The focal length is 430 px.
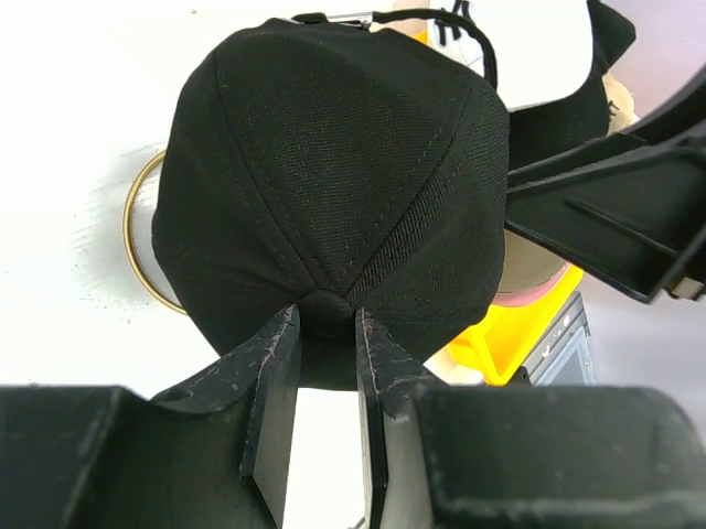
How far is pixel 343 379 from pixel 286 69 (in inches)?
4.53

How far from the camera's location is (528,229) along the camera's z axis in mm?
208

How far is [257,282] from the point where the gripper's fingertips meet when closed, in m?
0.028

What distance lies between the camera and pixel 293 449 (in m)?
0.394

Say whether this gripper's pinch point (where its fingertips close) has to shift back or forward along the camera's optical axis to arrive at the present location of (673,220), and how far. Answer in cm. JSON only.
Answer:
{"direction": "forward", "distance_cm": 3.0}

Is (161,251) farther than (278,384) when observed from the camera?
Yes

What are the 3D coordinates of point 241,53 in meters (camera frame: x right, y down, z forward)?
(-0.036, -0.076, 0.151)

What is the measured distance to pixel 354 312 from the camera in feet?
0.480

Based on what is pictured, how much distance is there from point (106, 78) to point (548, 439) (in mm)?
349

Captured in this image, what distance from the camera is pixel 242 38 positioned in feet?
0.504

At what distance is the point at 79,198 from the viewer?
0.942ft

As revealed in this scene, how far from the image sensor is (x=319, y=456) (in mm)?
412

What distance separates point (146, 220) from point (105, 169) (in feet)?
0.142

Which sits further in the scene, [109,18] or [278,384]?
[109,18]

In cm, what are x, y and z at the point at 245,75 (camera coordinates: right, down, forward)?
(-3.4, -6.7, 14.9)

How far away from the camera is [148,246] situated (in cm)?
31.4

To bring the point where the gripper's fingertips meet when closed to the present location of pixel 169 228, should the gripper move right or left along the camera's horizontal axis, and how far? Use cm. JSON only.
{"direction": "left", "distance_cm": 5.9}

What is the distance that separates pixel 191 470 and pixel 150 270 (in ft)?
0.952

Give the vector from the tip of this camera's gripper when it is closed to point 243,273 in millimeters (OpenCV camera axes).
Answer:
(-30, -15, 2)

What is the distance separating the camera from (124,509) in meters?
0.040

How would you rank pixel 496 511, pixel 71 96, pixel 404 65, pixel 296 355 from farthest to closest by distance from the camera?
pixel 71 96 > pixel 404 65 > pixel 296 355 > pixel 496 511

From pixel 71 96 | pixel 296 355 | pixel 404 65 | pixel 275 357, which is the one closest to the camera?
pixel 275 357

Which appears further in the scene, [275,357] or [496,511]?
[275,357]

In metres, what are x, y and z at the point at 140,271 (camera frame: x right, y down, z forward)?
(-0.146, 0.002, 0.309)

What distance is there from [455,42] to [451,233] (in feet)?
0.869

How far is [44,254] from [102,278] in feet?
0.120

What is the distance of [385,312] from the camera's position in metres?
0.153
